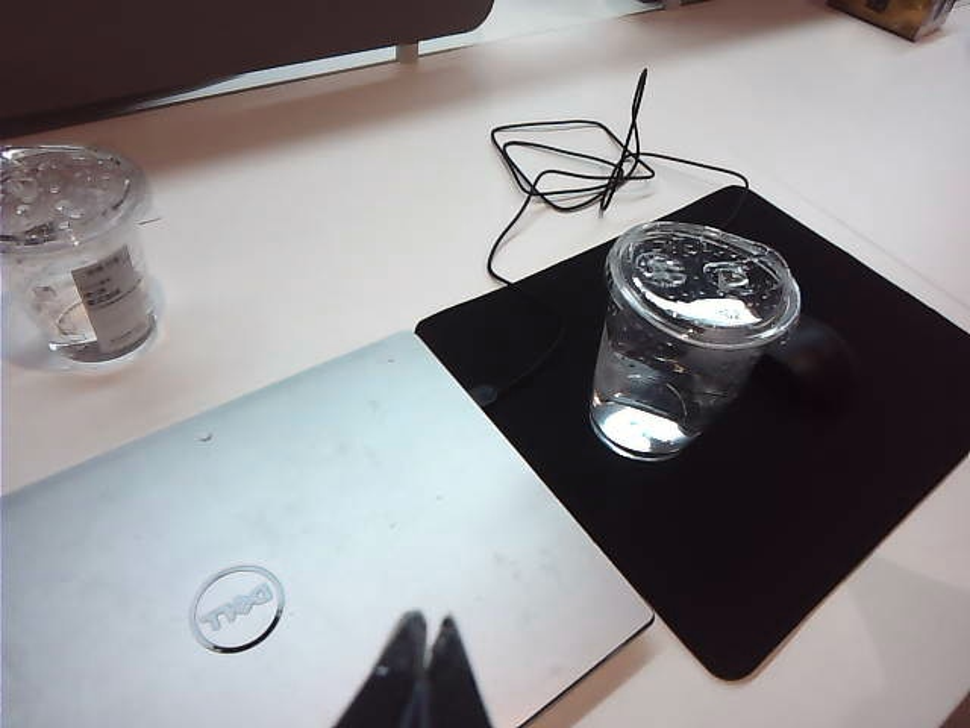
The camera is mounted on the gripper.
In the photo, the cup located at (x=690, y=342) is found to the right of the gripper.
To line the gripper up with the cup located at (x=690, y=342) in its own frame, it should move 98 millimetres right and 68 millimetres down.
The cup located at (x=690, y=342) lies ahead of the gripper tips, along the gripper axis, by 226 millimetres.
